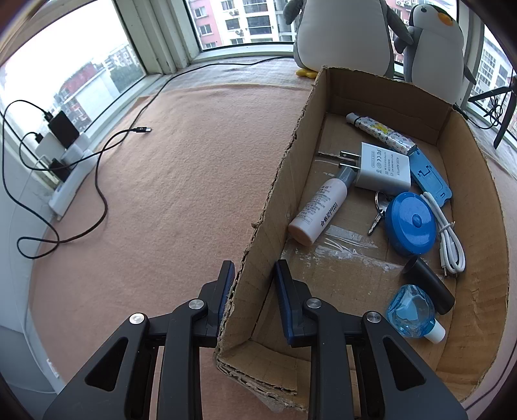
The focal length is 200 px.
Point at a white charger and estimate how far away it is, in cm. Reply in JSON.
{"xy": [385, 166], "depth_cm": 12.9}
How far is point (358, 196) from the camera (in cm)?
14.7
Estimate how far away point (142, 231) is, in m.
0.170
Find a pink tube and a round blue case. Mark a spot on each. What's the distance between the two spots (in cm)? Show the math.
Pink tube: at (323, 210), depth ≈ 12.5 cm
Round blue case: at (410, 223), depth ≈ 11.1 cm
Difference in the image plane ≈ 6.9 cm
Depth difference = 12.5 - 11.1 = 1.4 cm
Distance = sqrt(difference in the image plane^2 + depth difference^2) = sqrt(6.9^2 + 1.4^2) = 7.0 cm
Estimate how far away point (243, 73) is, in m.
0.314
